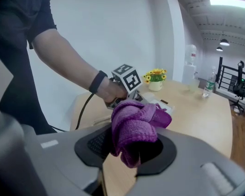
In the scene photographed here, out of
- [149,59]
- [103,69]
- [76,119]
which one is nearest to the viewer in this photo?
[76,119]

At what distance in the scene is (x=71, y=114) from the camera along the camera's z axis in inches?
28.86

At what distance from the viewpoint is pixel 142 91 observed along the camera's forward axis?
0.559 metres

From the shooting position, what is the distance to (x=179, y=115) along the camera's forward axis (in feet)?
0.951

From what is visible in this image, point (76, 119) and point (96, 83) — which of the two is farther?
point (76, 119)

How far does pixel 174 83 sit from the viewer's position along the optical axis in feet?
1.972

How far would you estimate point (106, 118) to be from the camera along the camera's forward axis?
0.351m

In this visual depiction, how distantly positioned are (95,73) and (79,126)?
299mm

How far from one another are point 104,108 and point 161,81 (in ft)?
1.564

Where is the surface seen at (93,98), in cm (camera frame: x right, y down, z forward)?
(-24.7, 0.9, 57.4)

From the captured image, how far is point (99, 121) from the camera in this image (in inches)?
13.44

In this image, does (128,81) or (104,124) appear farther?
(128,81)

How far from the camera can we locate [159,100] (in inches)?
12.19

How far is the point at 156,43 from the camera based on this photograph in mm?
829

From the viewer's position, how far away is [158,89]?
0.513 m

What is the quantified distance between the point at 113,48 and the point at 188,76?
171.9cm

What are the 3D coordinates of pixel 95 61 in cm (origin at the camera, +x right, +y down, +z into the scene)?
(-28.4, -35.8, 62.1)

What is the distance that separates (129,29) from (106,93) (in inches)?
35.05

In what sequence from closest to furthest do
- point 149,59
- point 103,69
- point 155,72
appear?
point 155,72 < point 103,69 < point 149,59

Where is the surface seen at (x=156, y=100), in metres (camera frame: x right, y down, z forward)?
(0.167, 0.017, 0.321)

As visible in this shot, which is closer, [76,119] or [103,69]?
[76,119]

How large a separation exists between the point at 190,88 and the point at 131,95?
1.854 feet

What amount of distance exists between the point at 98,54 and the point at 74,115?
0.591m
